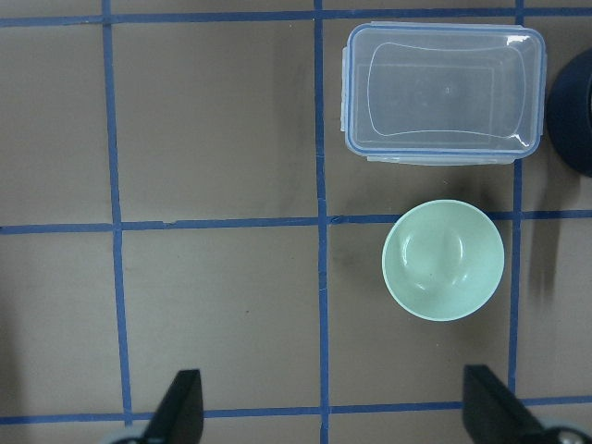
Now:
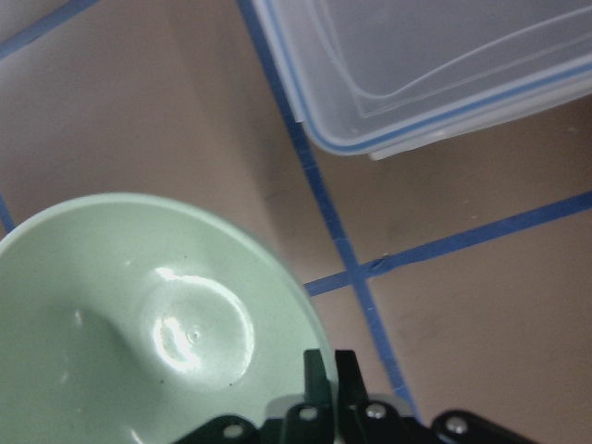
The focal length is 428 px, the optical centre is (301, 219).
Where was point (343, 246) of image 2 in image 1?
[321, 203]
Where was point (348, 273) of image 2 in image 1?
[318, 218]
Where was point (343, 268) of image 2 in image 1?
[317, 215]
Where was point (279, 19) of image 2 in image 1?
[352, 86]
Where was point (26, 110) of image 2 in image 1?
[159, 56]
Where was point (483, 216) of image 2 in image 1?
[393, 210]
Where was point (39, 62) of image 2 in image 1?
[182, 33]
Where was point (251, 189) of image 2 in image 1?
[283, 155]
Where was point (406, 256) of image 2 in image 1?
[351, 218]
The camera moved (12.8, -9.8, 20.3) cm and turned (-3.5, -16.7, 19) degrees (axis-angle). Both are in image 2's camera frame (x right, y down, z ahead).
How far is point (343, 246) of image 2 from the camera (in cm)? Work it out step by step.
Same point in image 1: (321, 203)
Lens distortion: small
With the camera's turn undone = (321, 203) rotated by (3.5, 16.7, -19) degrees = (438, 148)
Disparity in y = 148 − 246 = -98 px
Pixels from centre = 148 − 219 = -71 px
Depth = (focal length × move down − pixels from centre × move ahead) / disparity = (428 × (-9.8) − (-71) × 20.3) / (-98) = (-4194.4 − (-1441.3)) / (-98) = -2753.1 / (-98) = 28.1 cm
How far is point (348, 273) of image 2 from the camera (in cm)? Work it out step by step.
Same point in image 1: (318, 218)
Lens distortion: small
With the camera's turn undone = (318, 218) rotated by (3.5, 16.7, -19) degrees = (440, 164)
Disparity in y = 164 − 273 = -109 px
Pixels from centre = 164 − 219 = -55 px
Depth = (focal length × move down − pixels from centre × move ahead) / disparity = (428 × (-9.8) − (-55) × 20.3) / (-109) = (-4194.4 − (-1116.5)) / (-109) = -3077.9 / (-109) = 28.2 cm
